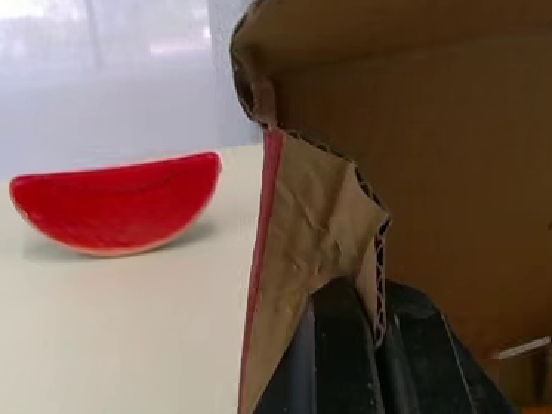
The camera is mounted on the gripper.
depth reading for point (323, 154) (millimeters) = 85
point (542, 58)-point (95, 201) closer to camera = point (542, 58)
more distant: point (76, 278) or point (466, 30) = point (76, 278)
